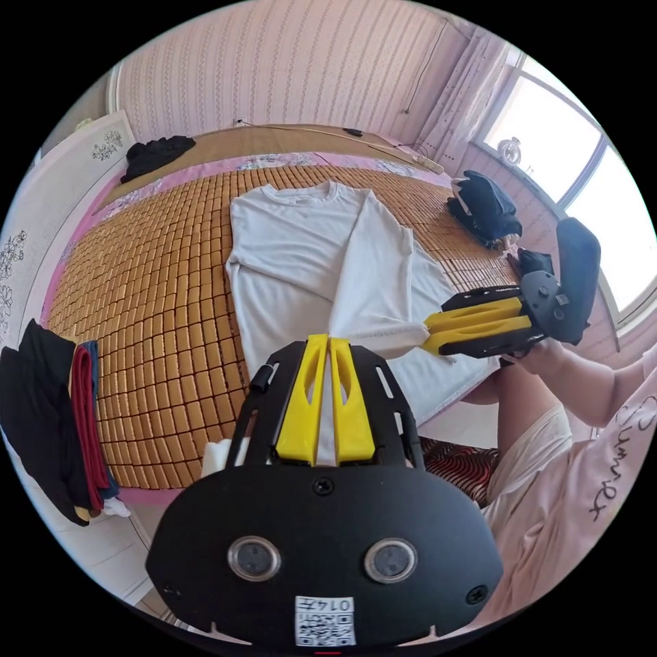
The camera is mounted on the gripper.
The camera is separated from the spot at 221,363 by 0.233 metres.
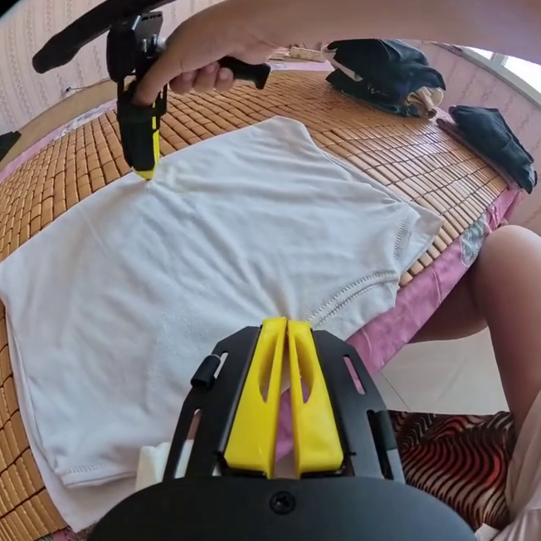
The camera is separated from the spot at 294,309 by 0.168 metres.
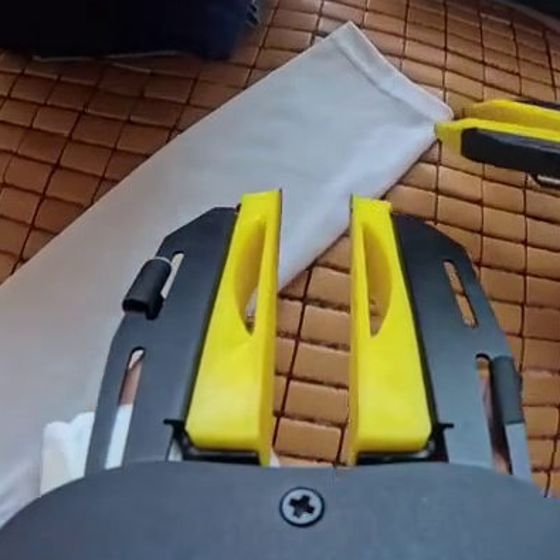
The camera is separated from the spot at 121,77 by 0.219 metres.
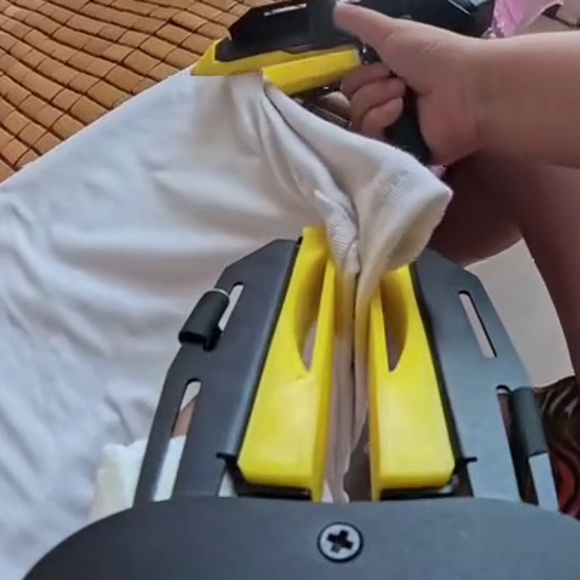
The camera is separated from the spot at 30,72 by 0.332 metres.
